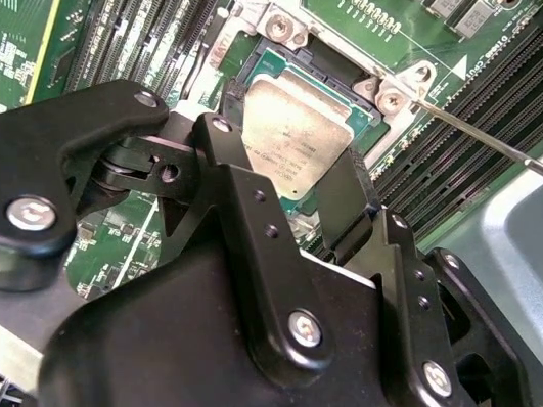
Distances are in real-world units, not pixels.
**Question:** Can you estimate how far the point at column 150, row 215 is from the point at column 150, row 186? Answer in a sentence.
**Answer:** The distance from the point at column 150, row 186 to the point at column 150, row 215 is 7.8 centimetres.

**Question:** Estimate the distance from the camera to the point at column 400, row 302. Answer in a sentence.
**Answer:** In this image, the depth of the point at column 400, row 302 is roughly 8.8 centimetres.

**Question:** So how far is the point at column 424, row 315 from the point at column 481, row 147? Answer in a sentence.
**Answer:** Measured point to point, the point at column 424, row 315 and the point at column 481, row 147 are 9.8 centimetres apart.

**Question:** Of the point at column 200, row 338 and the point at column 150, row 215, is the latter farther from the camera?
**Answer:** yes

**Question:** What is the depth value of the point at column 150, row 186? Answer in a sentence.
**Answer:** The point at column 150, row 186 has a depth from the camera of 11.2 centimetres.

